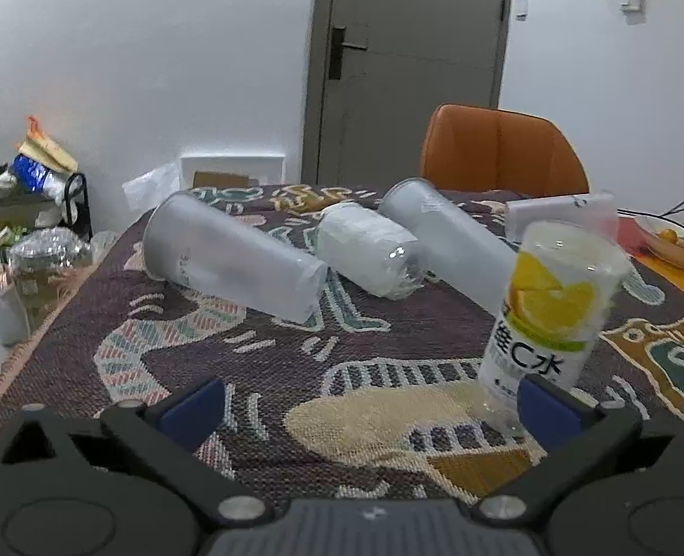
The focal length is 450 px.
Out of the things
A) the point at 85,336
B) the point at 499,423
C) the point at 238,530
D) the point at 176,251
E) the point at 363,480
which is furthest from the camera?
the point at 176,251

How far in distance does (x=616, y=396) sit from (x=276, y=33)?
1771mm

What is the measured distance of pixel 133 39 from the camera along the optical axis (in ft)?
4.961

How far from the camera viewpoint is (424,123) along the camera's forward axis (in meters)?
1.864

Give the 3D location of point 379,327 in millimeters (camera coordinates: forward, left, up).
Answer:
(366, -31, -41)

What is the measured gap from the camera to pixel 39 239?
3.987 ft

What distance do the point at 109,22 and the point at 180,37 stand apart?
34.0 cm

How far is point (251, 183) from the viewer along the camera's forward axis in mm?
1841

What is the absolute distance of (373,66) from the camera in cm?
172.4

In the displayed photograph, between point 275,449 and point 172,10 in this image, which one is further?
point 172,10

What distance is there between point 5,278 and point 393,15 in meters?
1.824

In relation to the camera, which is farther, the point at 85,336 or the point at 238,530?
the point at 85,336

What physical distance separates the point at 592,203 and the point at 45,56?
206.6 cm

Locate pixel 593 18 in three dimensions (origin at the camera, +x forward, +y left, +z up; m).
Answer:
(1.140, -0.831, 0.879)

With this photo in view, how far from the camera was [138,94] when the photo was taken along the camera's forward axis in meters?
1.623

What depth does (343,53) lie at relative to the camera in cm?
168.3

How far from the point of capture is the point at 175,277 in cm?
37.2

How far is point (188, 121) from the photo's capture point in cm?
171.5

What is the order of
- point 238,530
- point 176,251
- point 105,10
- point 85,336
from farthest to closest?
point 105,10
point 176,251
point 85,336
point 238,530

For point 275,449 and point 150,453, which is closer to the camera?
point 150,453

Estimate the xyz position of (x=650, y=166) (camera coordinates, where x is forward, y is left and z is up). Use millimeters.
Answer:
(1014, -863, 316)

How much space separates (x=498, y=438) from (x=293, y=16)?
1786mm

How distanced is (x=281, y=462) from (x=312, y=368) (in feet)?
0.290
